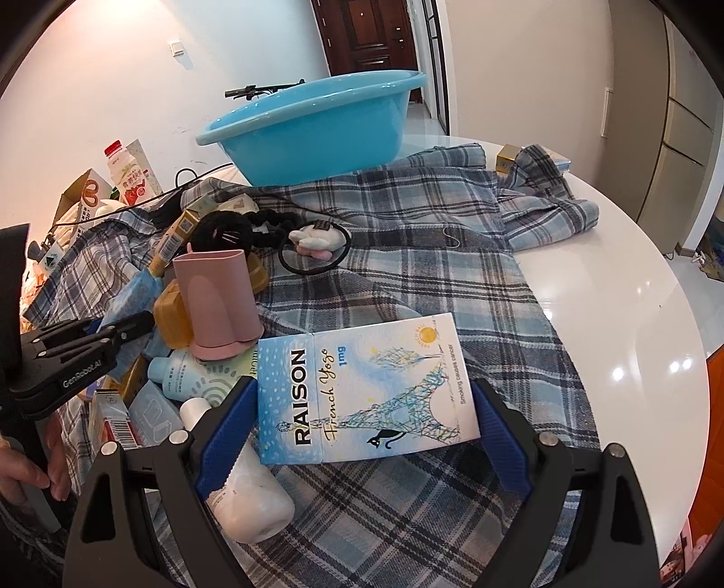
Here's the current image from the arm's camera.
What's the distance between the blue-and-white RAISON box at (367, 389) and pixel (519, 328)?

around 4.5 in

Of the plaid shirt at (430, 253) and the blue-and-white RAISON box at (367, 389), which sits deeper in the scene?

the plaid shirt

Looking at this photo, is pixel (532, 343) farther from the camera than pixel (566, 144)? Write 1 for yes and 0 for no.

0

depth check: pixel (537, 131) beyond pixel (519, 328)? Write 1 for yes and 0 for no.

1

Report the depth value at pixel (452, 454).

around 4.7 in

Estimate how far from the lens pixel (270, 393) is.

around 4.1 in

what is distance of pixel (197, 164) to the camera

around 41.7 in

